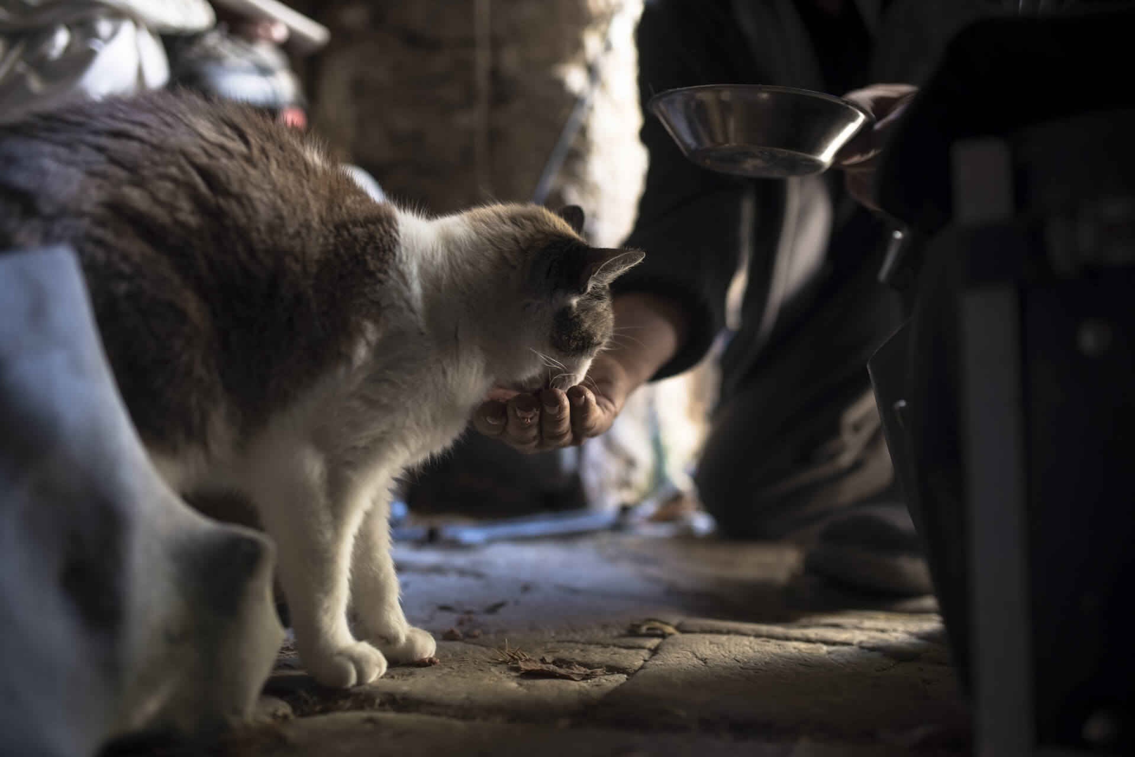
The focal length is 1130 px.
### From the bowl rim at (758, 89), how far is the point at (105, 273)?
17.1 in

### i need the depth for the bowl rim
30.2 in

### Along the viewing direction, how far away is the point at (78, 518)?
22.4 in

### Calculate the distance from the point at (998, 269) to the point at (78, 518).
18.5 in

